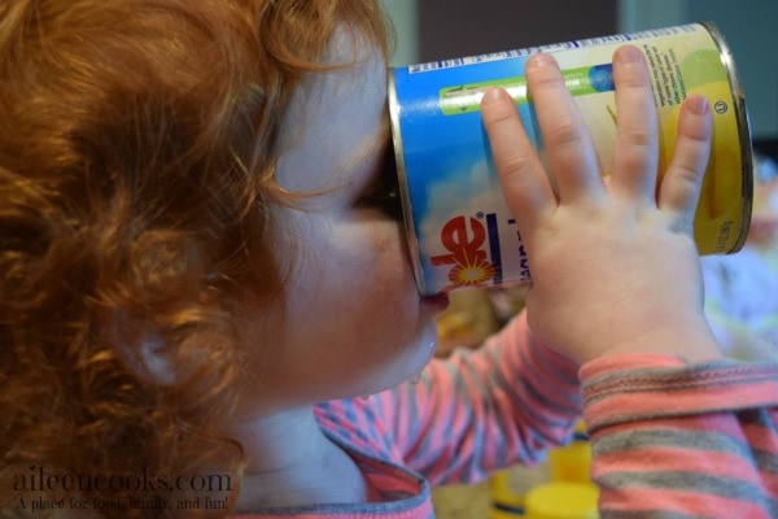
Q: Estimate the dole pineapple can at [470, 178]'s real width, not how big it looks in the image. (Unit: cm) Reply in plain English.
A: To grasp the dole pineapple can at [470, 178], the gripper must open about 7.4 cm.
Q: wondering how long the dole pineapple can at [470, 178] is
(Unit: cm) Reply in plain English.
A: Measured end to end, the dole pineapple can at [470, 178] is approximately 11.3 cm.
